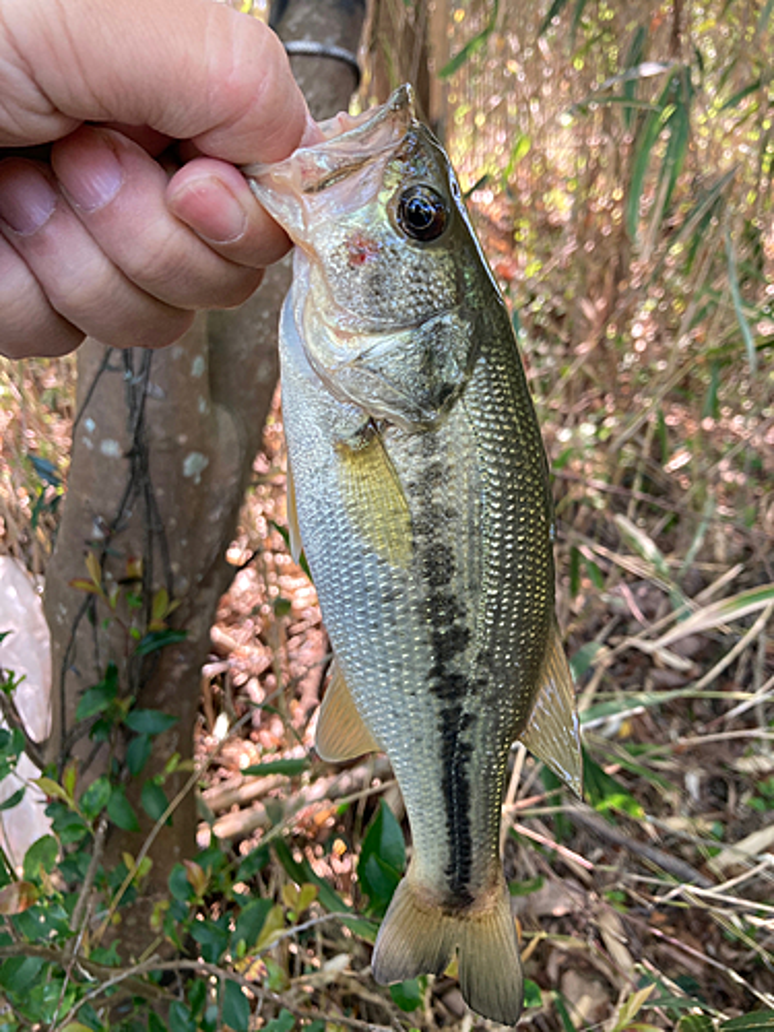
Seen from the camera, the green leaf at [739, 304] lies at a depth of 455 millimeters.
